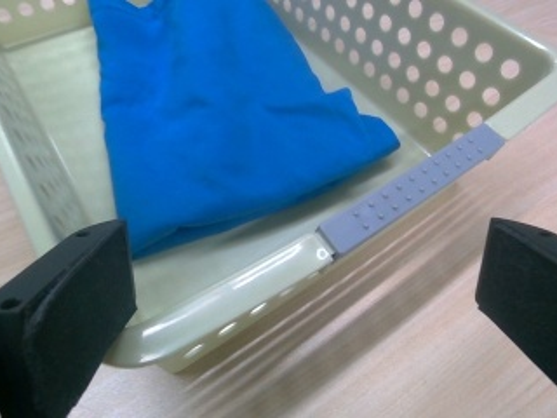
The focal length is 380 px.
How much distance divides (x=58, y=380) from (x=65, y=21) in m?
0.298

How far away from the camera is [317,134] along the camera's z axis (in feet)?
0.683

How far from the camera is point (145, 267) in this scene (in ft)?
0.602

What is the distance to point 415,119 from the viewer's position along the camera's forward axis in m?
0.235

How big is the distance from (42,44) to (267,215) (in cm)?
21.7

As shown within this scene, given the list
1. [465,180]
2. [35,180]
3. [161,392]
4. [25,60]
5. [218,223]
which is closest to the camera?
[35,180]

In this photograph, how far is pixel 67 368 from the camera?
6.5 centimetres

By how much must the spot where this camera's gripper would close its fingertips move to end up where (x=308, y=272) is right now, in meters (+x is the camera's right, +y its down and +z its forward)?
(0.002, 0.009, -0.012)

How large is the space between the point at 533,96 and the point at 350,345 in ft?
0.415

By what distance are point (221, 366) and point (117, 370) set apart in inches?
1.75

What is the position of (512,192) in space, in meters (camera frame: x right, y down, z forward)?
(0.139, -0.010, 0.229)

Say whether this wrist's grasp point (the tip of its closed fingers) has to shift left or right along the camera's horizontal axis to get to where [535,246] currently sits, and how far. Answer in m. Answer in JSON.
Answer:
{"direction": "right", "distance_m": 0.046}

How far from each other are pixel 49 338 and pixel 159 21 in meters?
0.269

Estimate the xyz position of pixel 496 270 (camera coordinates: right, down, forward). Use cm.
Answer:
(5.0, 1.4, 8.7)

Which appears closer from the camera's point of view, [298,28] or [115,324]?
[115,324]

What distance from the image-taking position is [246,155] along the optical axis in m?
0.195

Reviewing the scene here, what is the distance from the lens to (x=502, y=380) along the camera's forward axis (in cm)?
16.9

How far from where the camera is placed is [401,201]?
11.6 centimetres

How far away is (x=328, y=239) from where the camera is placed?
106 millimetres

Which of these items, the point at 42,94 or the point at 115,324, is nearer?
the point at 115,324

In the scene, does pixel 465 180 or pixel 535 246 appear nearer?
pixel 535 246

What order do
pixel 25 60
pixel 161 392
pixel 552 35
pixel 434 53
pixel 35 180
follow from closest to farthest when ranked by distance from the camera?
1. pixel 35 180
2. pixel 161 392
3. pixel 434 53
4. pixel 25 60
5. pixel 552 35

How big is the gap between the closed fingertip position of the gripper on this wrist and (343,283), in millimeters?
85

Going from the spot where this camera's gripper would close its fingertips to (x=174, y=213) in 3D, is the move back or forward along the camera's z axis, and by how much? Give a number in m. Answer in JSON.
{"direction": "forward", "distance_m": 0.063}

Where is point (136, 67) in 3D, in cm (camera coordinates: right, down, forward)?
(-9.3, -9.2, 24.2)

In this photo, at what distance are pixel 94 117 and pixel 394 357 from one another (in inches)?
8.59

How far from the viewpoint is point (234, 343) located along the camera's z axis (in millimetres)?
169
